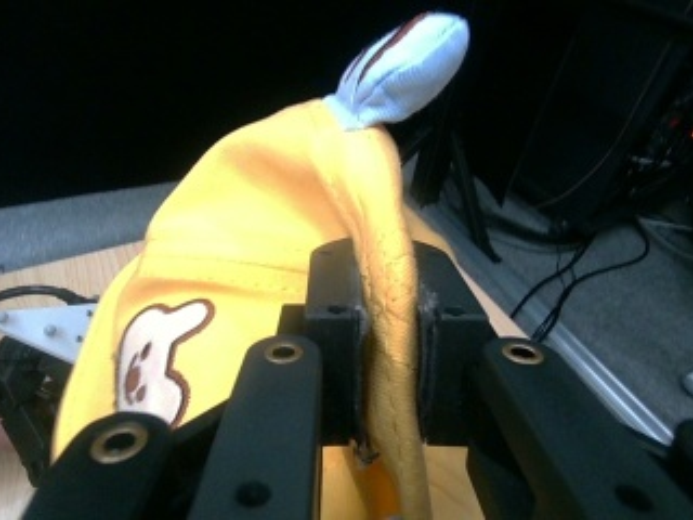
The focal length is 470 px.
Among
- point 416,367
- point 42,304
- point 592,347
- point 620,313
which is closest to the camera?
point 416,367

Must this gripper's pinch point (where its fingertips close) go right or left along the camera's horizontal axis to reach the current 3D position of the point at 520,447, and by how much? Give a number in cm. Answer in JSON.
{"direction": "right", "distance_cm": 1.7}

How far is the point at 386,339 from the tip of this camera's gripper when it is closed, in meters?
0.027

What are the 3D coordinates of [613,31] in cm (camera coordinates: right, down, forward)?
(66.5, -56.9, 118.9)

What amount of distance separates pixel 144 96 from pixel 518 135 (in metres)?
1.140

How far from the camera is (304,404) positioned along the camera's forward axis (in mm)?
62

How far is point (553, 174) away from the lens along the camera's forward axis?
1486 mm

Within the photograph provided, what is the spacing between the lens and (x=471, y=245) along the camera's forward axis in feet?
5.177

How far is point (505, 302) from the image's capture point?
1.409m

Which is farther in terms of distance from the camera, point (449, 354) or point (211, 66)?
point (211, 66)

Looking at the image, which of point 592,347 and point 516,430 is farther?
point 592,347

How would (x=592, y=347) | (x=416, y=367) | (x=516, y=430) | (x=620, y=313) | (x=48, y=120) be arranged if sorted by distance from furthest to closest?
(x=620, y=313), (x=592, y=347), (x=48, y=120), (x=416, y=367), (x=516, y=430)

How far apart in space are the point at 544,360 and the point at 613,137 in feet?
4.620

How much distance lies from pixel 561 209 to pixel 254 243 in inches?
63.53

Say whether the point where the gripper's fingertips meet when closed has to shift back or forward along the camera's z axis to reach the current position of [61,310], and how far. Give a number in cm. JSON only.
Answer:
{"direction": "forward", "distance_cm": 19.0}

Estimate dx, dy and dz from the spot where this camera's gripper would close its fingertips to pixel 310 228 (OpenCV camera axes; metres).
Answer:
(-0.015, -0.016, 0.026)

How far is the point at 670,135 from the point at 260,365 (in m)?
1.895

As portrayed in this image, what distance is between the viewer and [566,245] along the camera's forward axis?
1624mm

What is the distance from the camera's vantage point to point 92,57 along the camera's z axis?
111.2 centimetres

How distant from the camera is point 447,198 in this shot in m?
1.768

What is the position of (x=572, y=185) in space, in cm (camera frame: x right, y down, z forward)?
(67.5, -22.3, 142.9)

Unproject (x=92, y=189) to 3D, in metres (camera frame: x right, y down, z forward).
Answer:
(-0.748, -0.207, 1.351)

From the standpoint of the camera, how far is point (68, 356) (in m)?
0.291

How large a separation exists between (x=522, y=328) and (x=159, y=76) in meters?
1.200

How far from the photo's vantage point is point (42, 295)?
0.480 meters

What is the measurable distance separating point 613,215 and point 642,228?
0.627 feet

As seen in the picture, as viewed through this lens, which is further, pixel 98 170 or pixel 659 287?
pixel 659 287
